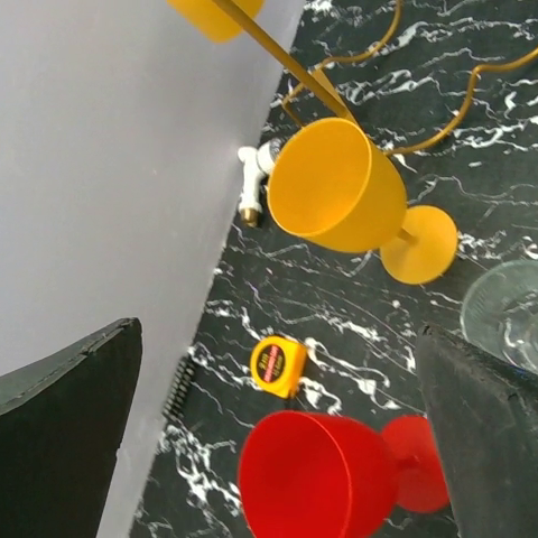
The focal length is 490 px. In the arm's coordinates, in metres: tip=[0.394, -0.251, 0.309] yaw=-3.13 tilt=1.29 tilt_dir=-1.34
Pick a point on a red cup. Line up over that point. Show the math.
Red cup: pixel (326, 476)
Spot straight below the gripper: (516, 397)
Gap right in the image ≈ -0.107 m
Gap up in the image ≈ -0.054 m
Image right, in the arm's axes = (cos(yaw), sin(yaw)) = (cos(-3.13), sin(-3.13)) = (-1.000, -0.012)
Image up, in the arm's axes = (-sin(yaw), cos(yaw)) = (0.012, -1.000)
Move = gap right × image right + gap up × image up = -0.107 × (-1.000, -0.012) + (-0.054) × (0.012, -1.000) = (0.106, 0.055) m
Target = tip + move = (0.394, -0.251) + (0.106, 0.055) = (0.500, -0.196) m
Distance to move = √(0.106² + 0.055²) = 0.119 m
Lined up to begin with (within 0.02 m)? 0.119 ≥ 0.02, so no
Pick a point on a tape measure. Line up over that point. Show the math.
Tape measure: pixel (277, 359)
Spot straight below the gripper: (516, 397)
Gap right in the image ≈ -0.217 m
Gap up in the image ≈ 0.051 m
Image right, in the arm's axes = (cos(yaw), sin(yaw)) = (cos(-3.13), sin(-3.13)) = (-1.000, -0.012)
Image up, in the arm's axes = (-sin(yaw), cos(yaw)) = (0.012, -1.000)
Move = gap right × image right + gap up × image up = -0.217 × (-1.000, -0.012) + 0.051 × (0.012, -1.000) = (0.218, -0.048) m
Target = tip + move = (0.394, -0.251) + (0.218, -0.048) = (0.612, -0.299) m
Distance to move = √(0.218² + (-0.048)²) = 0.223 m
Lined up to begin with (within 0.02 m)? 0.223 ≥ 0.02, so no
